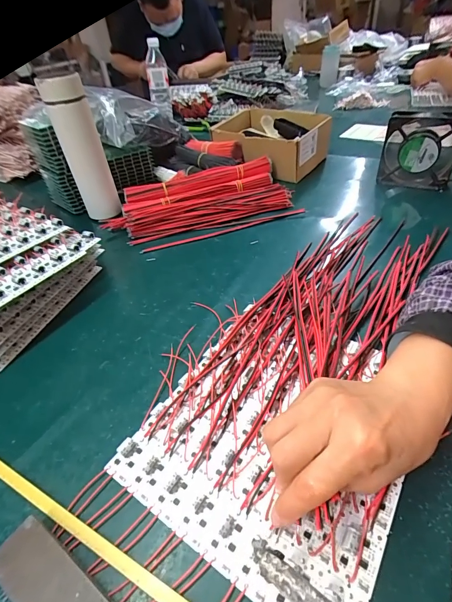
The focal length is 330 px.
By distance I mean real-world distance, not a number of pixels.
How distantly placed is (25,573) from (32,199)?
723mm

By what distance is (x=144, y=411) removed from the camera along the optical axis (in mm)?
313

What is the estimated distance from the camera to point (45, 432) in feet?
0.998

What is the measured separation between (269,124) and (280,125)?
0.059 meters

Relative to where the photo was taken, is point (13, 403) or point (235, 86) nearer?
point (13, 403)

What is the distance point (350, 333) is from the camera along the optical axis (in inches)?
14.17

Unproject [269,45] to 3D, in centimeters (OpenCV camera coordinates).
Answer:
(26.4, -156.2, 200.4)

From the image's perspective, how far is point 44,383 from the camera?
1.130 feet

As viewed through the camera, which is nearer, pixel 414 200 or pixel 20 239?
pixel 20 239

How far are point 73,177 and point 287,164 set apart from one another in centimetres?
41.0

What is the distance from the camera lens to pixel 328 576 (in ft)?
0.693

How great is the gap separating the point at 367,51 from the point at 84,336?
67.02 inches

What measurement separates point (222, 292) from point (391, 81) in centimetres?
139.5

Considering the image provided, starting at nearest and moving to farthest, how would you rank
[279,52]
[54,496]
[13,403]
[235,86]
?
[54,496], [13,403], [235,86], [279,52]

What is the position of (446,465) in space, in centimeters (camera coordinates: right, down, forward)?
(16.9, 12.6, 25.3)

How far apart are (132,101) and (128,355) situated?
20.85 inches

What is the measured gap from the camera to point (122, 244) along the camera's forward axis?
566 millimetres

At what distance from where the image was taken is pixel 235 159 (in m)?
0.695

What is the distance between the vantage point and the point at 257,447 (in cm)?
27.7

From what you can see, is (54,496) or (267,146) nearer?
(54,496)

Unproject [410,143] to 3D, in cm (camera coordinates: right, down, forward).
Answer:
(31.8, -27.2, 56.8)

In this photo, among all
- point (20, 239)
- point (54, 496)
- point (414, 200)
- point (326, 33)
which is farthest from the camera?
point (326, 33)

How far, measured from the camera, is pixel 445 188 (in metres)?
0.589
